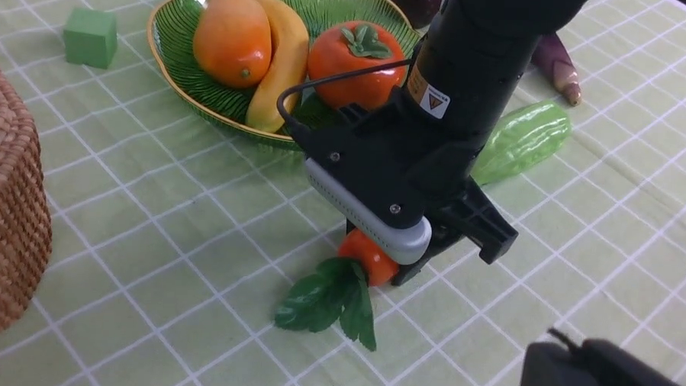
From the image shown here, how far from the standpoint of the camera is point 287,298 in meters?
0.458

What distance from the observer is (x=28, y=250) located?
15.37 inches

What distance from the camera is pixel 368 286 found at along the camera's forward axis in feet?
1.521

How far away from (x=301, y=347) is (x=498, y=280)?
6.87 inches

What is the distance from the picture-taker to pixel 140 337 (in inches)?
17.01

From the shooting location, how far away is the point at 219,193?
53.8cm

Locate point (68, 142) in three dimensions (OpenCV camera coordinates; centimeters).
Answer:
(-21.8, -4.0, 54.0)

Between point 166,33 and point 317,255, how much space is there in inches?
9.85

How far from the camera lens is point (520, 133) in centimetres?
60.0

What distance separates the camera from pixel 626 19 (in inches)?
35.40

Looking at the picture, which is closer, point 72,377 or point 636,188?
point 72,377

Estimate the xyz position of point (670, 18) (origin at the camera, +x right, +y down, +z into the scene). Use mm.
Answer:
(422, -225, 931)

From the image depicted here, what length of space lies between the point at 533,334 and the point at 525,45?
23.8 centimetres

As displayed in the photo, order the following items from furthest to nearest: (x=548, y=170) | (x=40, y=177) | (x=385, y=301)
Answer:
(x=548, y=170) → (x=385, y=301) → (x=40, y=177)

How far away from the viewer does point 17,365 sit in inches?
15.74

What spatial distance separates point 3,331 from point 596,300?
426 mm

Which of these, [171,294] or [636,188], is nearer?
[171,294]

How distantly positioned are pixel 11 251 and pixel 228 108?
251 mm

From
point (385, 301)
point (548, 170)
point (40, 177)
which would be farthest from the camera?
point (548, 170)

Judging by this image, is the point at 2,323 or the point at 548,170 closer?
the point at 2,323

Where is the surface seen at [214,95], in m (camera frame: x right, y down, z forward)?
(-0.110, -0.083, 0.587)

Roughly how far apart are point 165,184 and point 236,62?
115 mm

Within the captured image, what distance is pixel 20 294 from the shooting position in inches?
15.69
